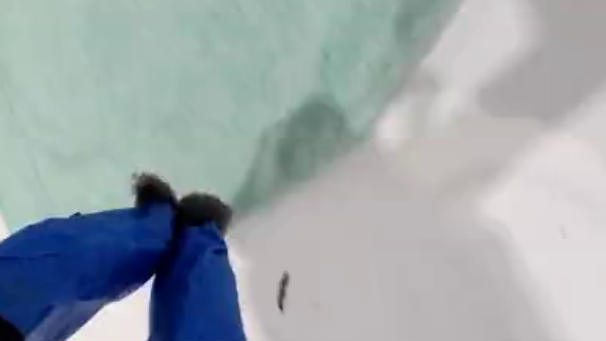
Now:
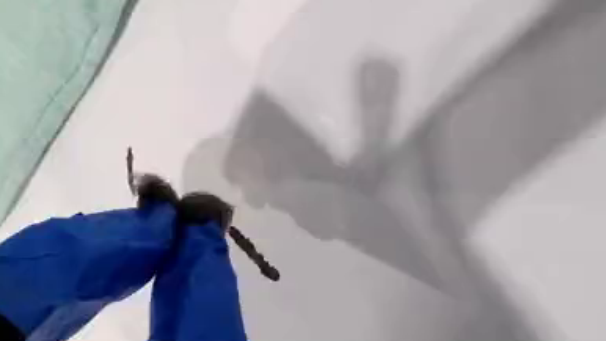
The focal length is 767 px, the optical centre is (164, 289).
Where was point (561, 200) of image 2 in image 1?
out of view
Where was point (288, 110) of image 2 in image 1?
[511, 314]
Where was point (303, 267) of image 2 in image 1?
out of view
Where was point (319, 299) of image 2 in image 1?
out of view
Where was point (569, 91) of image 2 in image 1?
out of view
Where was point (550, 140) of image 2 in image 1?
out of view
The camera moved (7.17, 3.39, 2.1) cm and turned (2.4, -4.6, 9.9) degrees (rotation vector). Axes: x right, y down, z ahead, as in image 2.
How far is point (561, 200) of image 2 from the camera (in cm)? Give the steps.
Match in image 1: out of view, so can't triangulate
Depth: about 12.5 cm
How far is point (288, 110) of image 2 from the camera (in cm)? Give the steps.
Match in image 1: (511, 314)
Lens distortion: small
Corrected for the turn = (511, 314) rotated by (-2.4, 4.6, -9.9) degrees = (590, 280)
Shift in x = 590 - 288 = 302 px
Pixels from centre = 590 - 164 = 426 px
Depth = (focal length * move right - pixels from centre * move ahead) / shift = (767 * 7.17 - 426 * 2.1) / 302 = (5499.39 - 894.6) / 302 = 4604.79 / 302 = 15.2 cm
